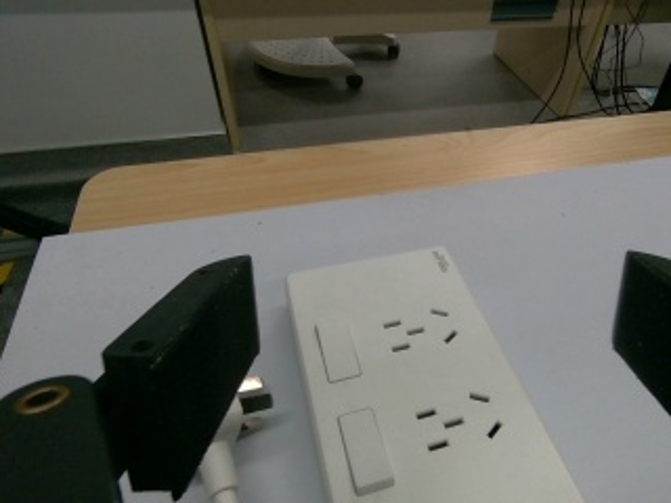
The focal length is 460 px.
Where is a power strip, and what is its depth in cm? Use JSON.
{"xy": [433, 434], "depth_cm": 17.3}
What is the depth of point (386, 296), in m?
0.219
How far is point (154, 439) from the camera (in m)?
0.067
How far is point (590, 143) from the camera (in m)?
0.418
